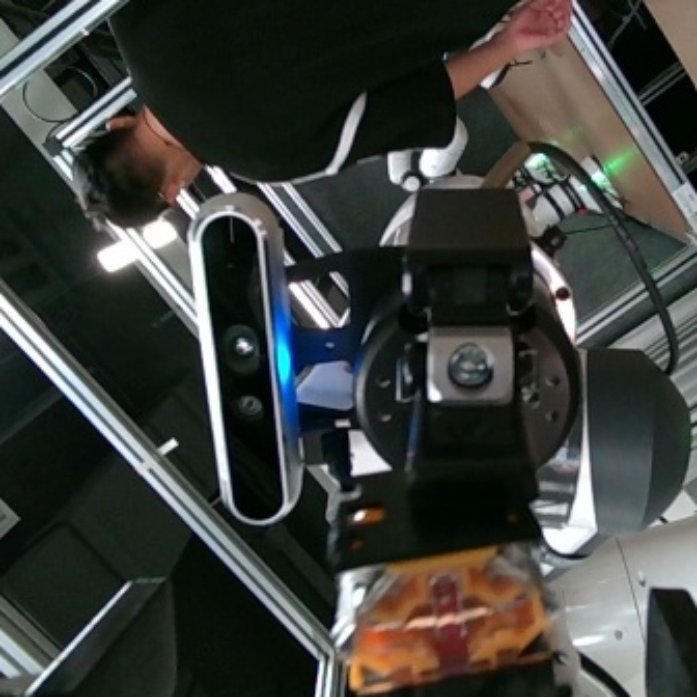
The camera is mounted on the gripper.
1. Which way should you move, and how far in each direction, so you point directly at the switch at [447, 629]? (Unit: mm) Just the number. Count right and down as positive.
[5, 22]
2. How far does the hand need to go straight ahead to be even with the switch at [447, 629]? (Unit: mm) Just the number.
31
